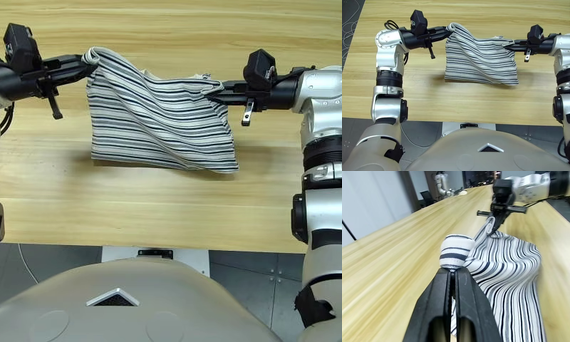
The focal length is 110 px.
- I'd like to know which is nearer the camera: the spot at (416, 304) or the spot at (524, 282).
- the spot at (416, 304)
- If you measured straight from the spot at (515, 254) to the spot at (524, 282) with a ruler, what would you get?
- 7.7 cm
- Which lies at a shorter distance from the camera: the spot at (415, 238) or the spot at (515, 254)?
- the spot at (515, 254)
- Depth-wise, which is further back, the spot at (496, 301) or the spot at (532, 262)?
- the spot at (532, 262)
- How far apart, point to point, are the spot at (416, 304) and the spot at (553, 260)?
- 36.4 cm
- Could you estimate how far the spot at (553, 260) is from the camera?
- 28.9 cm
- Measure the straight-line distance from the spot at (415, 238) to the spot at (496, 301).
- 53.1 cm
